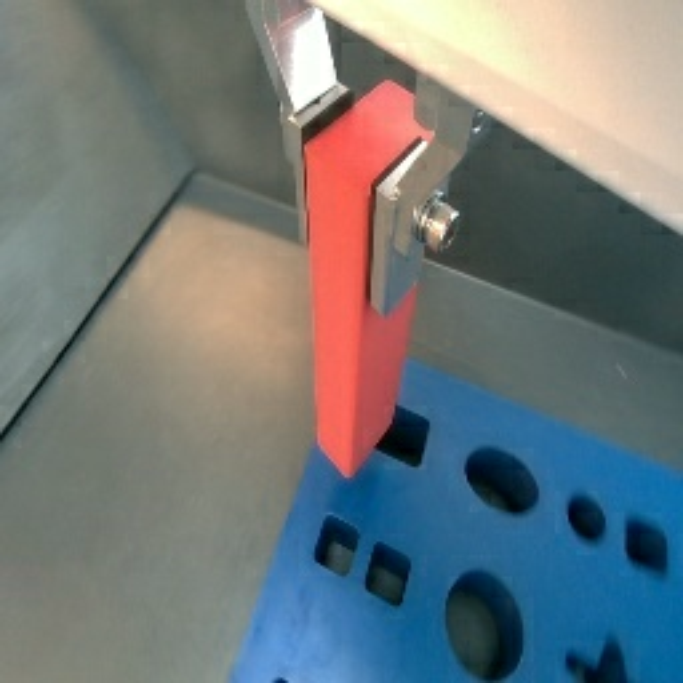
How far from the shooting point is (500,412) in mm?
282

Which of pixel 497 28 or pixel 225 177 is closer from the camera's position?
pixel 497 28

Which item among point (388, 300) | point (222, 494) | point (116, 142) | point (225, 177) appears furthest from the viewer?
point (225, 177)

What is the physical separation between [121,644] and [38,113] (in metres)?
0.339

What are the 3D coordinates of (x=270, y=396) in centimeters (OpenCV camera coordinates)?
(-5.3, 3.5, 35.2)

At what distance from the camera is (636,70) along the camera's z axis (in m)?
0.060

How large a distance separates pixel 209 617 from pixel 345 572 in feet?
0.314

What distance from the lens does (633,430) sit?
12.74 inches

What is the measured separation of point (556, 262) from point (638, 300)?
0.068 metres

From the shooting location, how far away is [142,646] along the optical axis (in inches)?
10.88

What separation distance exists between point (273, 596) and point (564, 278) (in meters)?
0.305

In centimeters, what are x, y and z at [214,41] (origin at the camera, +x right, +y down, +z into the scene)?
(-10.8, -20.4, 37.5)

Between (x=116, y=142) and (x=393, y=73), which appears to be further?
(x=116, y=142)

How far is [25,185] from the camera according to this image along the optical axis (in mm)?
359

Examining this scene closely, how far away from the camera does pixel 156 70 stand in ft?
1.371

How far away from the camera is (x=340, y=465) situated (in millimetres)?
221

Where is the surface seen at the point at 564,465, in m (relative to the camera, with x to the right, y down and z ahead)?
(0.147, 0.060, 0.264)

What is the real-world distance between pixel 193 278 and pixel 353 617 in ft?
0.935

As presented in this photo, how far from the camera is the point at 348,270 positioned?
0.447ft

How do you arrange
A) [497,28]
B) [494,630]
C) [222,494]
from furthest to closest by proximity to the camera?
[222,494]
[494,630]
[497,28]

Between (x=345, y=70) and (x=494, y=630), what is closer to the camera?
(x=494, y=630)

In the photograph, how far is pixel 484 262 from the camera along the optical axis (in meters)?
0.385

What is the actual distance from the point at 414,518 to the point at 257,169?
31.7 centimetres
